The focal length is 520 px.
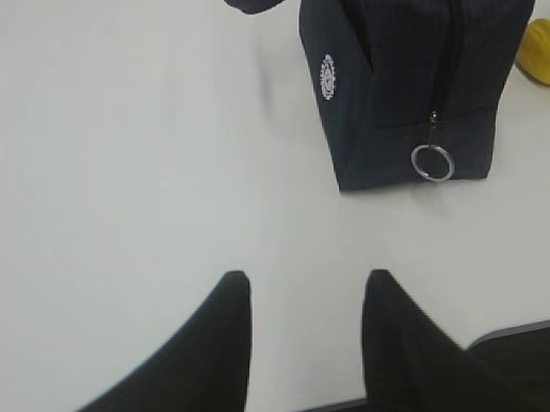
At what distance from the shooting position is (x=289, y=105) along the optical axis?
46.3cm

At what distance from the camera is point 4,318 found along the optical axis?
36.6cm

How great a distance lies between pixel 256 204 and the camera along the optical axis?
0.40 metres

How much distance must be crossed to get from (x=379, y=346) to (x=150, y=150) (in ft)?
1.21

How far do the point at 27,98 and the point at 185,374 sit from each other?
1.548 feet

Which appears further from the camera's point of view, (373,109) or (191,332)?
(373,109)

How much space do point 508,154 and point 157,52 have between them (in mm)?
338

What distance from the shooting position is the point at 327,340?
0.34 meters

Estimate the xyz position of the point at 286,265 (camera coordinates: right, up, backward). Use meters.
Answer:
(0.008, -0.042, -0.373)

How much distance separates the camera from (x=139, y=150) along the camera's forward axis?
1.445 ft

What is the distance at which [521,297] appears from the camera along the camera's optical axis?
0.35 meters

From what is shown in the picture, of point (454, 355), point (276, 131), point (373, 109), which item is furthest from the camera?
point (276, 131)

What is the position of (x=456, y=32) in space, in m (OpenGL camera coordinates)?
(0.096, 0.092, -0.268)

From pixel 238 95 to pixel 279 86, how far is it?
39mm

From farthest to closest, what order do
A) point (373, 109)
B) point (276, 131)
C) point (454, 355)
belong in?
point (276, 131) > point (373, 109) > point (454, 355)

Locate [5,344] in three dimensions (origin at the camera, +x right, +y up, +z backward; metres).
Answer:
(-0.173, -0.089, -0.356)

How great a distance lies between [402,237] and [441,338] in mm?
299

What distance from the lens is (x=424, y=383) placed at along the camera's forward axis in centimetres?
7.6

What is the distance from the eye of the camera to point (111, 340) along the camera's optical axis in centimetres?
35.2

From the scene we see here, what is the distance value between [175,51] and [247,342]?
447 millimetres

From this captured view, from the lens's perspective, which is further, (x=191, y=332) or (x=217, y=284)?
(x=217, y=284)

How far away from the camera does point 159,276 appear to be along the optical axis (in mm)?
375
